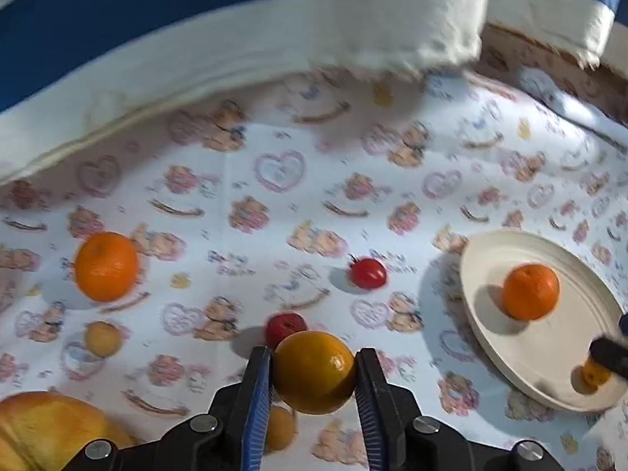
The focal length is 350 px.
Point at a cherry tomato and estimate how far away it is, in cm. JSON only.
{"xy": [366, 273], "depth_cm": 25.4}
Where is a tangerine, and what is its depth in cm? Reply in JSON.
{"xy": [529, 290], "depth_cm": 22.6}
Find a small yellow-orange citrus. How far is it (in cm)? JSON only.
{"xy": [314, 373], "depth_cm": 10.4}
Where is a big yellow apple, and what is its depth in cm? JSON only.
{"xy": [36, 449], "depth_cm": 9.0}
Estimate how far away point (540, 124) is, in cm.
24.0
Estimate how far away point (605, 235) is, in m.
0.350
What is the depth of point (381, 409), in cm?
8.2
